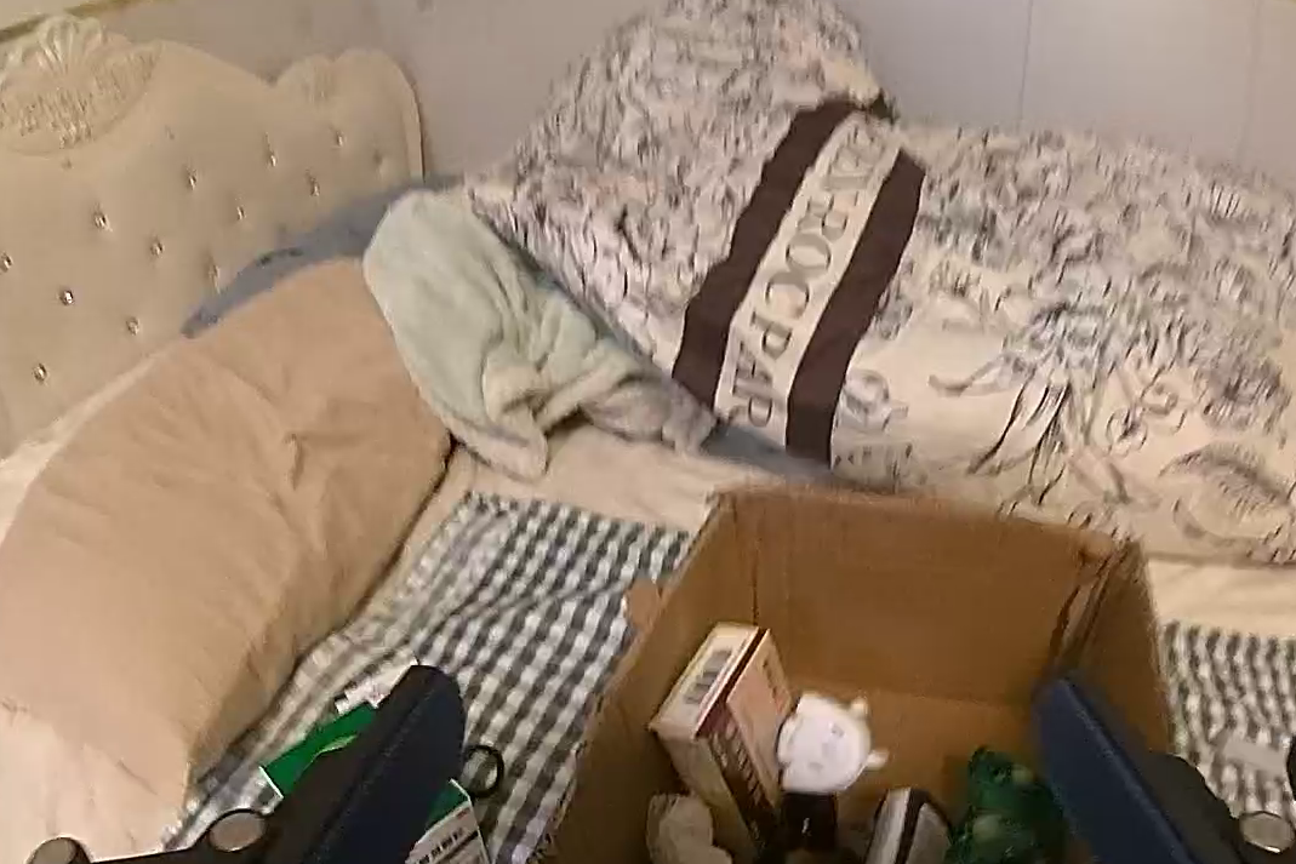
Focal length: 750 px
Q1. Fingers open to 2cm. Is the white figurine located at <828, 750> too wide for them? (yes/no)
A1. yes

Q2. How must the white figurine located at <828, 750> translate in the camera frame (left/right, up/down, forward/back) to arrive where the cardboard box located at <728, 707> is? No need to be exact.
A2. left: 5cm, up: 3cm, back: 2cm

